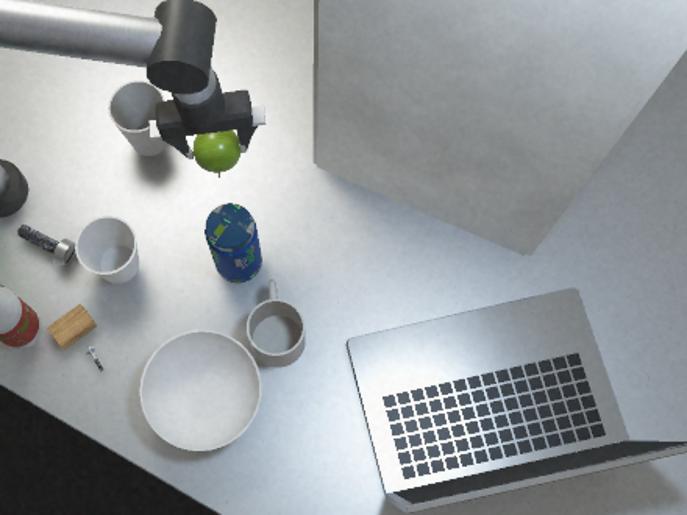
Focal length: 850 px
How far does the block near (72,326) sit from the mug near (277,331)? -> Measured point to point, the mug near (277,331) and the block near (72,326) are 285mm apart.
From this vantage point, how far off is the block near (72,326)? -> Seen from the camera, the block near (72,326) lies at a depth of 1141mm.
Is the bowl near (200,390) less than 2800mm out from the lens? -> yes
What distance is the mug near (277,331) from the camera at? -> Looking through the camera, the mug near (277,331) is about 1168mm away.
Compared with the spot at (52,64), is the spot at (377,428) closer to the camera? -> yes
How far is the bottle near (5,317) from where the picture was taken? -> The bottle near (5,317) lies at roughly 1047mm from the camera.
